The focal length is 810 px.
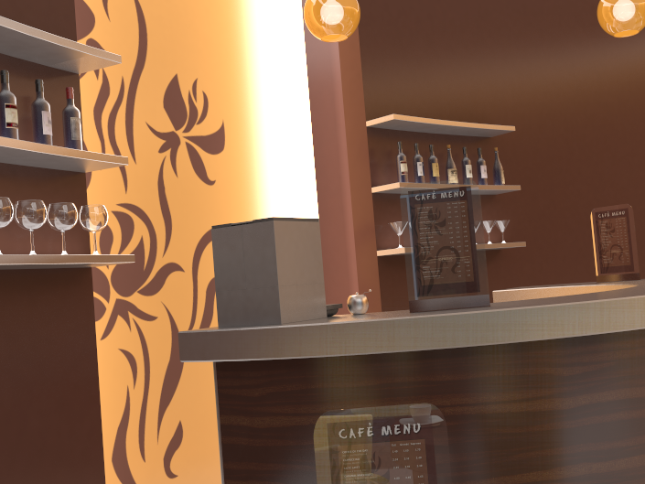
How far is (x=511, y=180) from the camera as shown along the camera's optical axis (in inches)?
247

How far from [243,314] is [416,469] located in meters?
1.46

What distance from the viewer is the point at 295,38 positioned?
20.1 feet

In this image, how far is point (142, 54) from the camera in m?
4.98

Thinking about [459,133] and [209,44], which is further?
[459,133]

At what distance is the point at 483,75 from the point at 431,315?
425 cm

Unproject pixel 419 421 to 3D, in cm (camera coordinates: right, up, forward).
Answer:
(15, -28, 126)

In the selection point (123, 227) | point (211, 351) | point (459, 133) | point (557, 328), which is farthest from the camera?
point (459, 133)

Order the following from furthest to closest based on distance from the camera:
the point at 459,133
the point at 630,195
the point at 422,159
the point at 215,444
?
the point at 630,195 → the point at 459,133 → the point at 422,159 → the point at 215,444

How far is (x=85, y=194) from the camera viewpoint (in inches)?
144

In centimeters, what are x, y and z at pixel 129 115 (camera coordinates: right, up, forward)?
(-114, 75, 486)

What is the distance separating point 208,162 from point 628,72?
389 cm

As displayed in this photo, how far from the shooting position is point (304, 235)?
8.89 ft

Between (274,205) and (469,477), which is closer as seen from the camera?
(469,477)

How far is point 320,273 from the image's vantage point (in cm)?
276

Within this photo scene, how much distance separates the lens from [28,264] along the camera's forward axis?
3.05 meters

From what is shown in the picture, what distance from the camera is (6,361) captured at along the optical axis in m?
3.20

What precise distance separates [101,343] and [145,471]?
79 centimetres

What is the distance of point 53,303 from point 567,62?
484cm

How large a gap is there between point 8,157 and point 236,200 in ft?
7.80

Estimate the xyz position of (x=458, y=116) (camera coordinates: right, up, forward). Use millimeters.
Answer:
(1019, 937, 6011)

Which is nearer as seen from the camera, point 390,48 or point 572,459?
point 572,459

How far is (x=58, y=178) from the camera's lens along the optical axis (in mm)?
3534
